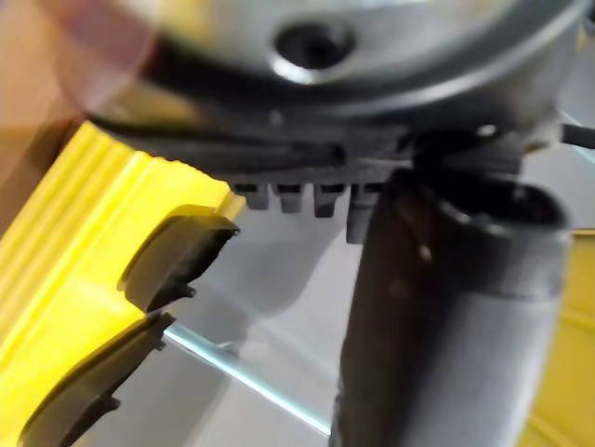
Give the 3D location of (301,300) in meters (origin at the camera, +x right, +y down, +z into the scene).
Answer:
(-0.024, 0.135, 0.625)

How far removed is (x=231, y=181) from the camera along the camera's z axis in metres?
0.076

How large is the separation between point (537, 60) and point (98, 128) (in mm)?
79

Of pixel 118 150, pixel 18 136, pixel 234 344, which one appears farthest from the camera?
pixel 234 344

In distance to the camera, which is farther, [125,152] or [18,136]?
[18,136]

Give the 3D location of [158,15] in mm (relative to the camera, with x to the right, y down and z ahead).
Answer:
(-22, -32, 39)

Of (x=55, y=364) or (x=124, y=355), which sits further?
(x=124, y=355)

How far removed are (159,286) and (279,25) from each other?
0.308 m

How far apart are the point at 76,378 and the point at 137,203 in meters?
0.251

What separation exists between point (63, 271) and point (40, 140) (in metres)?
0.283

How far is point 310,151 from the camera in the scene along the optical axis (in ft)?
0.197

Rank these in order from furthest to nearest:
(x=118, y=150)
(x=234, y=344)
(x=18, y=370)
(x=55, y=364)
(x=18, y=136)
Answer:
(x=234, y=344), (x=18, y=136), (x=55, y=364), (x=18, y=370), (x=118, y=150)

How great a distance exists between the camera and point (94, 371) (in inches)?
13.56

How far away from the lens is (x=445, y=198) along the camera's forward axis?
0.139 feet

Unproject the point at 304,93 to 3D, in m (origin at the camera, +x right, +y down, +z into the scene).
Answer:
(-0.001, -0.024, 0.045)

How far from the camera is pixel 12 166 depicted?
360mm

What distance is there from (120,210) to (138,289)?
0.361ft

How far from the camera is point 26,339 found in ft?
0.712

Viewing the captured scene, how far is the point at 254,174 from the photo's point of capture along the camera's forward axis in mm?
73

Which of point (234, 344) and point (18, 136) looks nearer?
point (18, 136)

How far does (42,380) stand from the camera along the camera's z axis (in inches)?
11.12

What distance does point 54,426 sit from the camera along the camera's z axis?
310 millimetres

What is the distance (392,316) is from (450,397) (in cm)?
1.4
